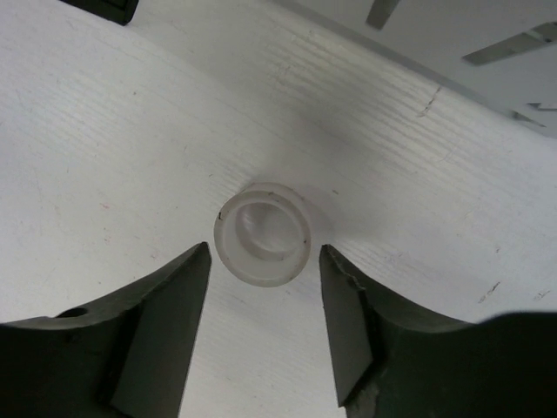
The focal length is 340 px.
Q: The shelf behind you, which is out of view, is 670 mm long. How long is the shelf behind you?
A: The shelf behind you is 670 mm long.
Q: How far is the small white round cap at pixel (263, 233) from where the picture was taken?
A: About 7.4 inches from the camera.
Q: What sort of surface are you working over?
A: A pale, wood-grained surface
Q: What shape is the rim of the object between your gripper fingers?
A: Its rim is round, like a ring.
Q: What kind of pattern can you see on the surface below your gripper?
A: It has a fine, streaky pattern of lines, like wood grain, with a few small dark marks.
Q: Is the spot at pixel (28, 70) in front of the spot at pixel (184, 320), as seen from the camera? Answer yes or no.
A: no
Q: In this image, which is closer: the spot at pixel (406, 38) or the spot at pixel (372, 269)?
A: The spot at pixel (406, 38) is closest.
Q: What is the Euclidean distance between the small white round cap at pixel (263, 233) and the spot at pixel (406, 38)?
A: Around 4.5 inches.
